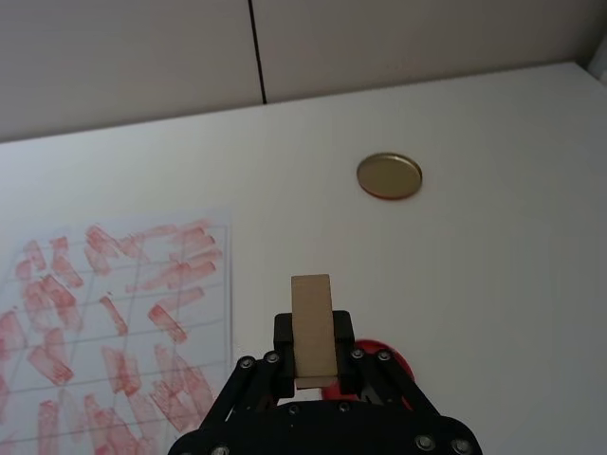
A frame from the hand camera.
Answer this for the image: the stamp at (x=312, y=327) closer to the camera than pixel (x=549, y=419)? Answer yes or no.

Yes

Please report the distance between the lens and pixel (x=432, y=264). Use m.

Approximately 0.314 meters.

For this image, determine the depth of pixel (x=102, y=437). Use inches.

Looks like 9.6 inches.

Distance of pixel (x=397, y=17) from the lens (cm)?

Roughly 42.1 centimeters from the viewpoint.

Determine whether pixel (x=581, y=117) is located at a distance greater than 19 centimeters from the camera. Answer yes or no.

Yes

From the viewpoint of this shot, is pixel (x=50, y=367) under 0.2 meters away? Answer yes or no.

No

